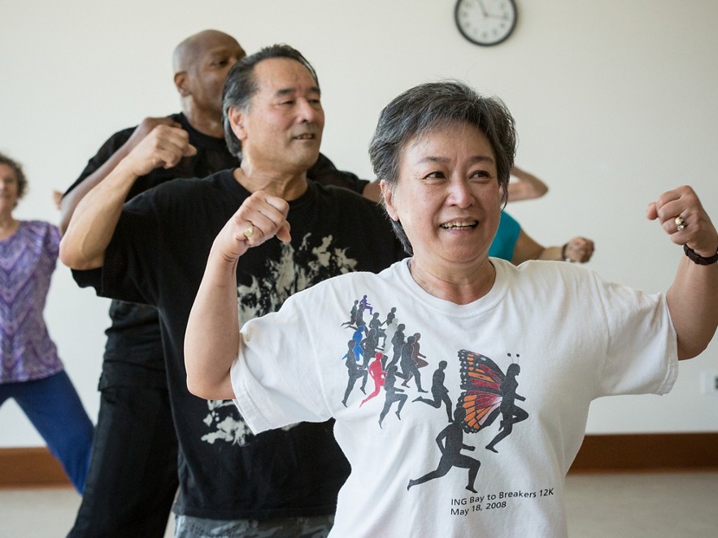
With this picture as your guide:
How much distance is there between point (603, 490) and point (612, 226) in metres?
1.54

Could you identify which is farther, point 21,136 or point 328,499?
point 21,136

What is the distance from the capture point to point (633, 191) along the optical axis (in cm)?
554

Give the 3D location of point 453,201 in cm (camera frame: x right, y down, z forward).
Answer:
(14, -10, 141)

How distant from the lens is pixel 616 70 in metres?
5.54

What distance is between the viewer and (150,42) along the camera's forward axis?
535cm

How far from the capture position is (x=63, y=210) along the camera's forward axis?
2.28m

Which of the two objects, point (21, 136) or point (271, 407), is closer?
point (271, 407)

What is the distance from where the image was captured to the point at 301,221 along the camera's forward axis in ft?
6.54

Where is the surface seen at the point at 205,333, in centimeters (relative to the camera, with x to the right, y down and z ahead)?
(-23, 10, 140)

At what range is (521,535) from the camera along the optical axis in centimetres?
133

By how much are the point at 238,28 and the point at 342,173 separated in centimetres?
300

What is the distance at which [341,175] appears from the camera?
262 centimetres

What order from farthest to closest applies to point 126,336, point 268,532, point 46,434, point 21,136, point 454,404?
point 21,136 → point 46,434 → point 126,336 → point 268,532 → point 454,404

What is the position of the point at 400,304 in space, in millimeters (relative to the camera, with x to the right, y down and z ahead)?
(63, 54, 1430)

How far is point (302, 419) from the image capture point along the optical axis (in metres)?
1.48

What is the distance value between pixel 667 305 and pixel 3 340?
121 inches

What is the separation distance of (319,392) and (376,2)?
14.3 ft

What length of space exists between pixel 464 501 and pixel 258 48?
4.41m

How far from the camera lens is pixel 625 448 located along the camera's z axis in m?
5.49

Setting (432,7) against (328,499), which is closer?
(328,499)

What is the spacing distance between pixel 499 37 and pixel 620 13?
73cm

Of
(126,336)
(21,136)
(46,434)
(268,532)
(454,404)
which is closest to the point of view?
(454,404)
